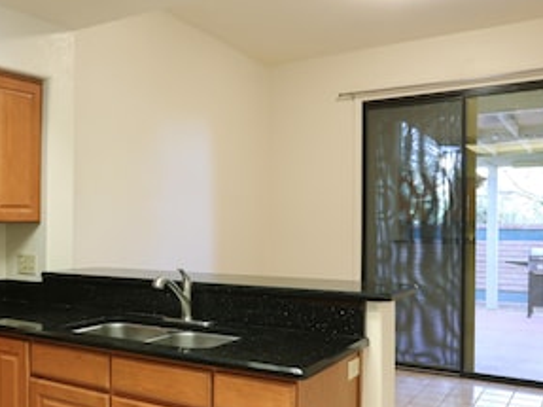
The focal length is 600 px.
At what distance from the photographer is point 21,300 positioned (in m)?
3.17

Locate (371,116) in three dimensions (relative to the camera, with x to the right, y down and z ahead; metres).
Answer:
(0.85, -0.78, 5.77)

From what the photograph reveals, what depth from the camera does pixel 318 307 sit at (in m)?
2.44

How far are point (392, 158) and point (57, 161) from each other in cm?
333

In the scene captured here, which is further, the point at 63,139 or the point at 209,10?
the point at 209,10

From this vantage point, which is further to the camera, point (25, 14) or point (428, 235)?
point (428, 235)

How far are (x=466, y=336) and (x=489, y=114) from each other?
5.98 ft

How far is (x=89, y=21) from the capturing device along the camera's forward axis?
3.17 metres

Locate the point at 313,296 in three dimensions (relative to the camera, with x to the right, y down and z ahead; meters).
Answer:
(0.15, 0.37, 2.44)

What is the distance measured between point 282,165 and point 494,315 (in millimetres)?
2234

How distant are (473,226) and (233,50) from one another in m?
2.50

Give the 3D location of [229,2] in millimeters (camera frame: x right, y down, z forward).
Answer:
(-321, -1427, 4366)

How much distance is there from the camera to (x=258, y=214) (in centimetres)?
590

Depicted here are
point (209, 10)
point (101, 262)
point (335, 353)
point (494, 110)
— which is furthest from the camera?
point (494, 110)

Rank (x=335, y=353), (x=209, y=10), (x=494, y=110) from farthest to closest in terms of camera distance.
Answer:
1. (x=494, y=110)
2. (x=209, y=10)
3. (x=335, y=353)

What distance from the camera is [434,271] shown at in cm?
551

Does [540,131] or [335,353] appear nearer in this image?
[335,353]

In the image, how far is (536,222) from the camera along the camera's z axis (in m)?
5.27

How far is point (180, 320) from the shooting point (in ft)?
8.62

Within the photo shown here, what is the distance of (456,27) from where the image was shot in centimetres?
523

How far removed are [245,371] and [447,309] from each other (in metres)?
3.86

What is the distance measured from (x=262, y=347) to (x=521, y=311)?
379 cm

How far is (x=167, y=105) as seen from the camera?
14.7ft
